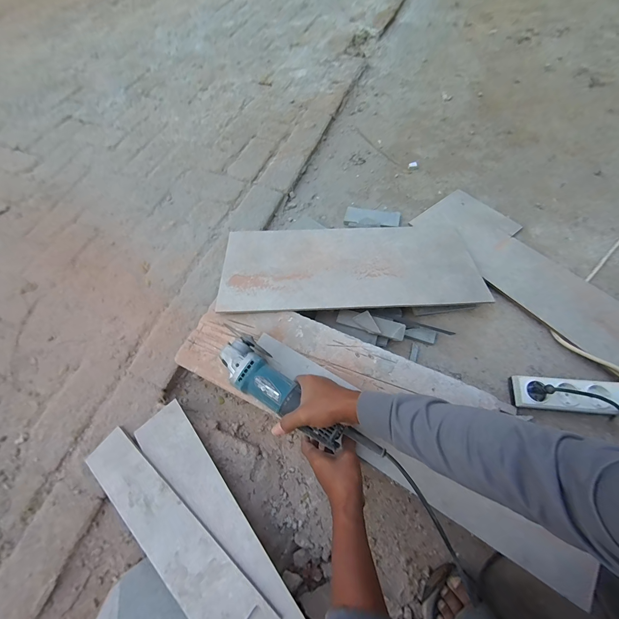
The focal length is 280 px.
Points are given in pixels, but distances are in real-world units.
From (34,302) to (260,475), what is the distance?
2.360ft

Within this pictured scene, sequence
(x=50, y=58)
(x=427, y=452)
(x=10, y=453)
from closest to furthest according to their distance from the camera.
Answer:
1. (x=427, y=452)
2. (x=10, y=453)
3. (x=50, y=58)

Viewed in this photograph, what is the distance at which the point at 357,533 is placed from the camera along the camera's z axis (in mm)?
361

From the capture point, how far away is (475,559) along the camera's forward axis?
478mm

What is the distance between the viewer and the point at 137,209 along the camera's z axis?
2.842 ft

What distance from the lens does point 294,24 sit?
1439 mm

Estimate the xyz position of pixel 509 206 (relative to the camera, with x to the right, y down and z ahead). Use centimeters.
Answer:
(56.1, -28.9, 79.6)

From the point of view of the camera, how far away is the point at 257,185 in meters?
0.89

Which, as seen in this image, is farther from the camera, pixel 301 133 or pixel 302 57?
pixel 302 57

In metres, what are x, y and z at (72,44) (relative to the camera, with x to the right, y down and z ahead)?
(-1.230, -1.375, 1.473)

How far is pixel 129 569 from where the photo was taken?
0.51m

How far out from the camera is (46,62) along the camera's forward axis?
1.39m

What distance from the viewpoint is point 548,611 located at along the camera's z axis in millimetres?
448

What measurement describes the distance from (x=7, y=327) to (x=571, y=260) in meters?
1.39

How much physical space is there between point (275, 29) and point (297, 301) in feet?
5.25

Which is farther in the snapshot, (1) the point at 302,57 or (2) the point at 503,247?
(1) the point at 302,57

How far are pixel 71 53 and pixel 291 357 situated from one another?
2010mm

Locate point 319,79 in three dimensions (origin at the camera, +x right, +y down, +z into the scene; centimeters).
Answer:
(4.2, -96.5, 118.8)

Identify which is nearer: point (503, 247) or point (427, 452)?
point (427, 452)

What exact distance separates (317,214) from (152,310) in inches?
21.06

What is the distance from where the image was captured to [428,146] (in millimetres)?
974

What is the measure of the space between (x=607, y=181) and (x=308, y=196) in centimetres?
84.0

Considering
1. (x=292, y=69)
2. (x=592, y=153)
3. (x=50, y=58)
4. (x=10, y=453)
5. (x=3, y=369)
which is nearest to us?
(x=10, y=453)
